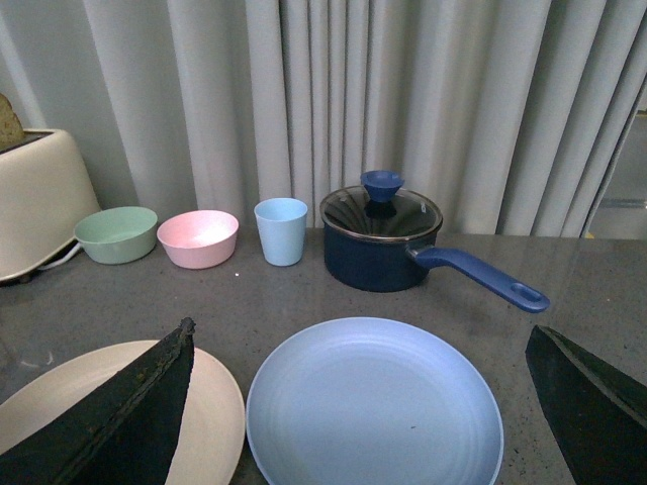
fingertip approach offset of the long handle located at (x=430, y=258):
32.8 centimetres
the beige plate located at (x=212, y=431) left/right of gripper:
Left
the light blue plate located at (x=362, y=399) relative offset (hand frame):
2.9 centimetres right; 25.2 centimetres down; 18.6 centimetres forward
the long handle located at (x=430, y=258) left/right of gripper:
Right
the beige plate located at (x=212, y=431) depth estimate:
34.1 centimetres
the beige plate located at (x=212, y=431) vertical displacement from gripper boresight, wrist camera:
23.7 centimetres down
